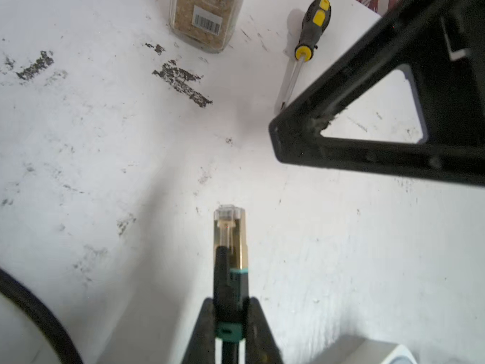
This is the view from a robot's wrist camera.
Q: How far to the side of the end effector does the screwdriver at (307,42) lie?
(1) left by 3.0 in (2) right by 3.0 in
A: (2) right by 3.0 in
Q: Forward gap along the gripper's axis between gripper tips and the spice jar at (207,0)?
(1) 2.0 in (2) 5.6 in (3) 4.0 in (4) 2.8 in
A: (2) 5.6 in
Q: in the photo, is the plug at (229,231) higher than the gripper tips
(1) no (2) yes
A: (2) yes
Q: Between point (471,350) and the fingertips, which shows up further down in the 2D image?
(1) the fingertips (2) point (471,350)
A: (2) point (471,350)
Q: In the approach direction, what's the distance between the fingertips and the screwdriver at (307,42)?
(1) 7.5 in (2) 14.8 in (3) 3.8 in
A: (1) 7.5 in
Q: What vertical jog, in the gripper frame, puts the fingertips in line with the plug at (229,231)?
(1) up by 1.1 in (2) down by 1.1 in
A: (1) up by 1.1 in
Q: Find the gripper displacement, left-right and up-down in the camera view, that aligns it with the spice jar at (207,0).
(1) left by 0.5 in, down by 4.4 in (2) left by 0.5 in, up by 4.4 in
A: (2) left by 0.5 in, up by 4.4 in
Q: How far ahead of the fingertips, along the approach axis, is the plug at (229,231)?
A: 0.4 in
